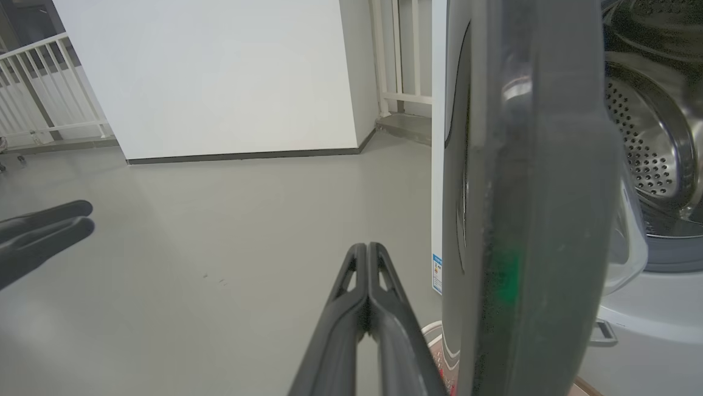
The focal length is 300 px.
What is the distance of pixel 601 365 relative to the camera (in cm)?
41.7

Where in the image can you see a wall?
(211, 64)

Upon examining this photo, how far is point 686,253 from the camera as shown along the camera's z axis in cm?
32.6

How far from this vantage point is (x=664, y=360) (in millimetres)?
338

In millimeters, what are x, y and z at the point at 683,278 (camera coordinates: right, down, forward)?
(388, 91, 319)

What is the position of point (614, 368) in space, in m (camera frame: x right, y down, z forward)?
(0.389, 0.249, 0.399)

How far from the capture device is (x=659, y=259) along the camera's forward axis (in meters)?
0.346

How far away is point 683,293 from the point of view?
1.049 feet

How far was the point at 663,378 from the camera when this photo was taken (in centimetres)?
34.2

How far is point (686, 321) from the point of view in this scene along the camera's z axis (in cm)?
31.9

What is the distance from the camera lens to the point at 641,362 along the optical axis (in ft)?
1.192
